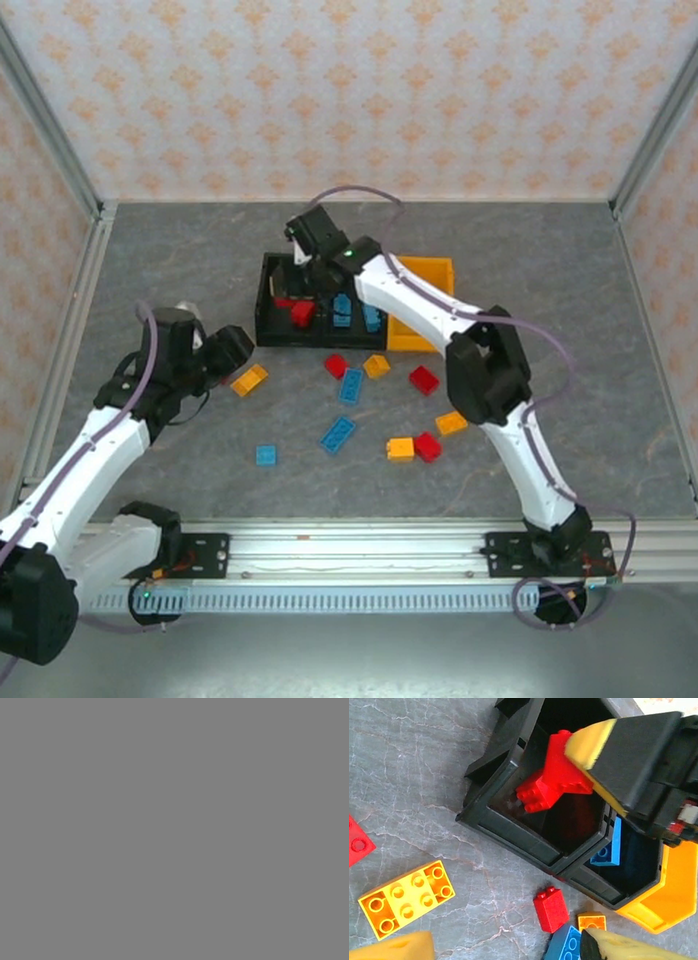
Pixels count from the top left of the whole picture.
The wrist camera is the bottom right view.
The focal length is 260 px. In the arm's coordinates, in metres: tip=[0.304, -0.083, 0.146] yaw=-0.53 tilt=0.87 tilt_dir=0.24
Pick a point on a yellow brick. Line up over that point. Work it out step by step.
Yellow brick: at (407, 899)
Spot straight below the gripper: (401, 911)
Offset right in the picture ≈ 0.004 m
Offset up in the picture ≈ 0.008 m
Picture right, in the arm's axes = (cos(yaw), sin(yaw)) = (cos(-0.53), sin(-0.53)) = (0.863, -0.506)
Picture up, in the arm's axes = (-sin(yaw), cos(yaw)) = (0.506, 0.863)
Move = offset right × picture right + offset up × picture up = 0.004 × (0.863, -0.506) + 0.008 × (0.506, 0.863) = (0.008, 0.005) m
Target = tip + move = (0.304, -0.083) + (0.008, 0.005) = (0.312, -0.078) m
Length of the move = √(0.008² + 0.005²) = 0.009 m
Already lined up (within 0.02 m)? 0.009 < 0.02, so yes
